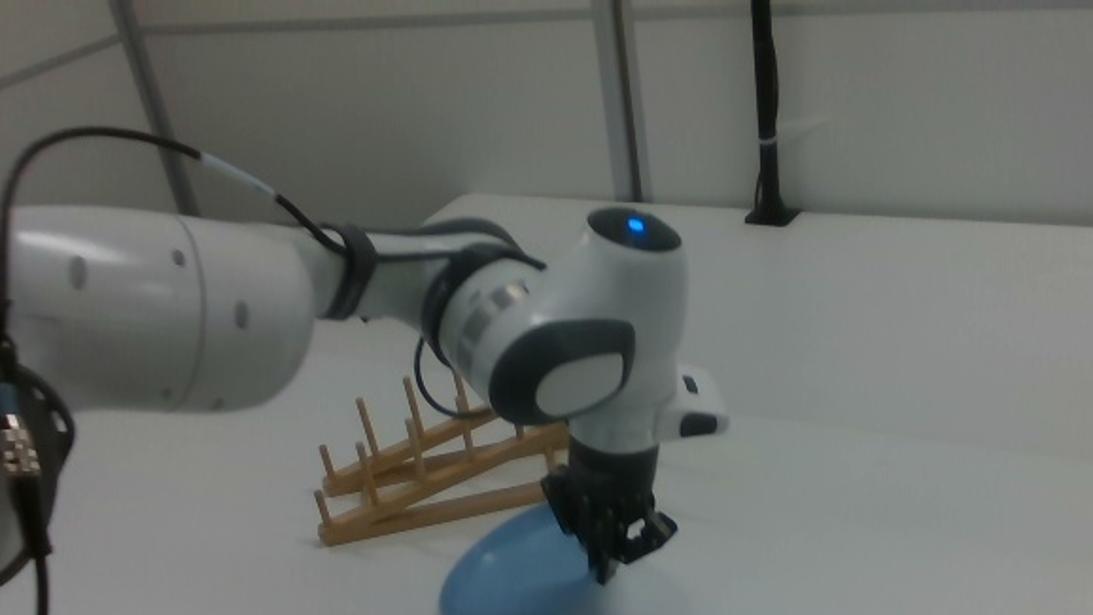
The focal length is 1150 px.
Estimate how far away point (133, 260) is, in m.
0.580
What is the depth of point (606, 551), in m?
0.998
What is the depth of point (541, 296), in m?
0.776
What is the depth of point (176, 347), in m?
0.596
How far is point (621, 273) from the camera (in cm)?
78.4
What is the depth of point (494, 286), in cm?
79.0
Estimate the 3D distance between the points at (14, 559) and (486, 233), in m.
0.420
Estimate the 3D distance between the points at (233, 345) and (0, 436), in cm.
13.4
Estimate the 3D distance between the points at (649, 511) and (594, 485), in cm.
6.1
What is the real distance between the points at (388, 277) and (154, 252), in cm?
23.0
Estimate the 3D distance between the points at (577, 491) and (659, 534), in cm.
8.0
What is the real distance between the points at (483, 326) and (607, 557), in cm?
29.7
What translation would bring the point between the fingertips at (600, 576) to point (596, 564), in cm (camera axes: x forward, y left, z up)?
-1.3, 0.3, 1.2
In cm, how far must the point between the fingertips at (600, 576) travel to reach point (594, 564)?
2.1
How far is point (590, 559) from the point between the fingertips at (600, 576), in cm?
3.0
